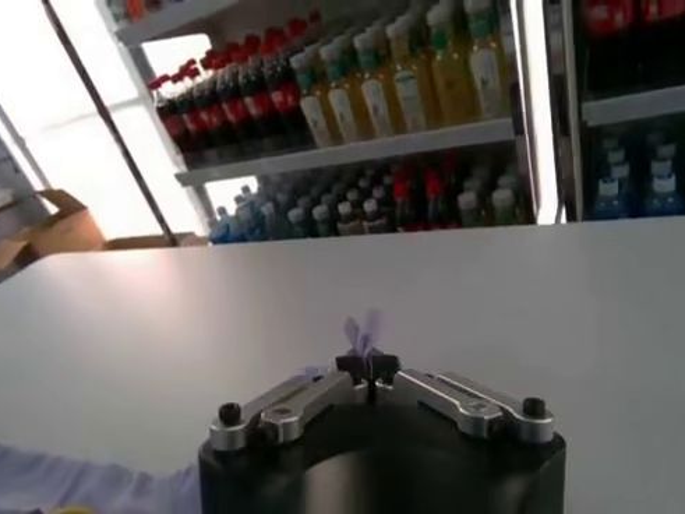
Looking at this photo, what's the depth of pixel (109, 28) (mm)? 1906 millimetres
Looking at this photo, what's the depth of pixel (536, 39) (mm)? 619 millimetres
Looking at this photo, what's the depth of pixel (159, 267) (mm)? 529 millimetres
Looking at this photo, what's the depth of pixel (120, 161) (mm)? 2382 millimetres
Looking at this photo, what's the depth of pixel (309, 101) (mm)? 965 millimetres
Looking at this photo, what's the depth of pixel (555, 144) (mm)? 715 millimetres
